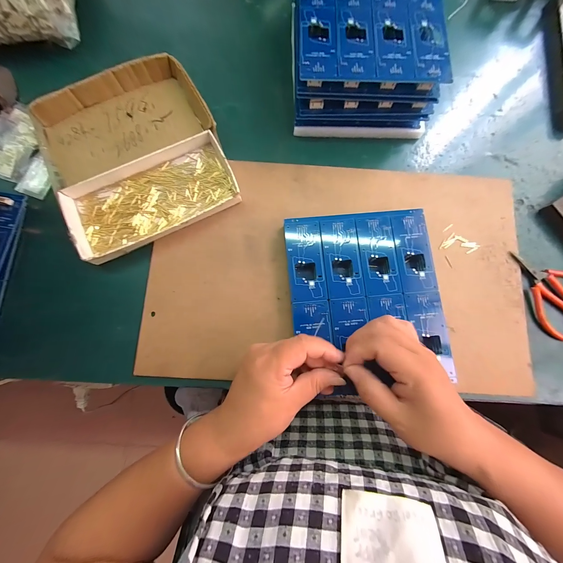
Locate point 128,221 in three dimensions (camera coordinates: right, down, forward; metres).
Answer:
(-0.182, -0.071, 0.286)

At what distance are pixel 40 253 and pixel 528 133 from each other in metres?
0.664

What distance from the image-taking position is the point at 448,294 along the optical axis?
28.6 cm

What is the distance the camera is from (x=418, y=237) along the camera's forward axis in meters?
0.276

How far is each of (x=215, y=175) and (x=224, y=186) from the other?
0.019 m

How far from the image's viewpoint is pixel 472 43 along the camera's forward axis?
358 millimetres

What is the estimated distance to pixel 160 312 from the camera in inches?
10.92

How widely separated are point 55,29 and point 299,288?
46.0 cm

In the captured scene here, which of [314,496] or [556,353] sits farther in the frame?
[556,353]

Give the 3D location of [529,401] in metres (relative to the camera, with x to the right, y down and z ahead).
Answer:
(0.274, 0.133, 0.266)

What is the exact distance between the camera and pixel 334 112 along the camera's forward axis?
0.294 meters

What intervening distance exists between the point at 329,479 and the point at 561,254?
376 millimetres

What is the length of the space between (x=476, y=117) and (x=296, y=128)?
0.247m

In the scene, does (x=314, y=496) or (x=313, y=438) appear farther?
(x=313, y=438)

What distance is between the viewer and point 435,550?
0.141 meters

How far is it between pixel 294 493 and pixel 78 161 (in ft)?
1.353

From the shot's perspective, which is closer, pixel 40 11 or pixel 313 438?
pixel 313 438

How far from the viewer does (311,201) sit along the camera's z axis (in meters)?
0.299

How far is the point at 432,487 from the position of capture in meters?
0.174

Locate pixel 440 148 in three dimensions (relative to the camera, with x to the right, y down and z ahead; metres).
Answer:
(0.209, -0.175, 0.317)

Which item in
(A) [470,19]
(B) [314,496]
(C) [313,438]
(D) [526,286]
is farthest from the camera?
(A) [470,19]

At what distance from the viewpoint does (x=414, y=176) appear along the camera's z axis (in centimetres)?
30.9

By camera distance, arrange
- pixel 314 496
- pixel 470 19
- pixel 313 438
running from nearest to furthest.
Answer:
pixel 314 496 < pixel 313 438 < pixel 470 19
